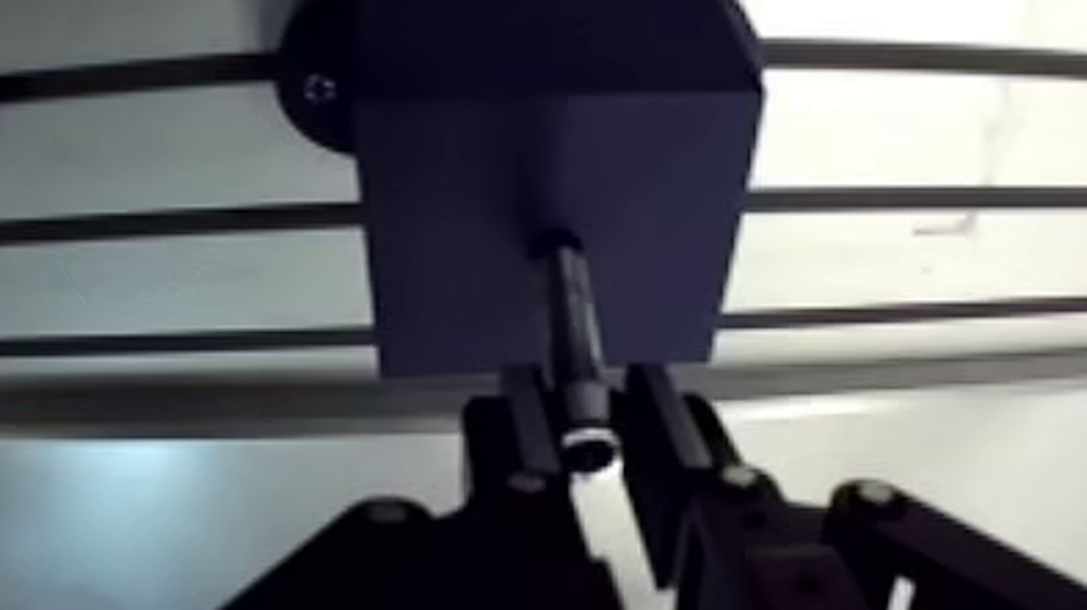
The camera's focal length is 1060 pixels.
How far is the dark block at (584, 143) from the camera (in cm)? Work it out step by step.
Physical span ≈ 7.3 cm
Edge pixels: (357, 152), (754, 138)
Span in pixels = sqrt((754 - 357)^2 + (152 - 138)^2) = 397 px
Distance = focal length * physical span / span in pixels = 1060 * 7.3 / 397 = 19.5 cm
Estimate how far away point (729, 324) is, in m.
0.328
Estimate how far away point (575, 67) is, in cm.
18.6
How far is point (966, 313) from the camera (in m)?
0.324
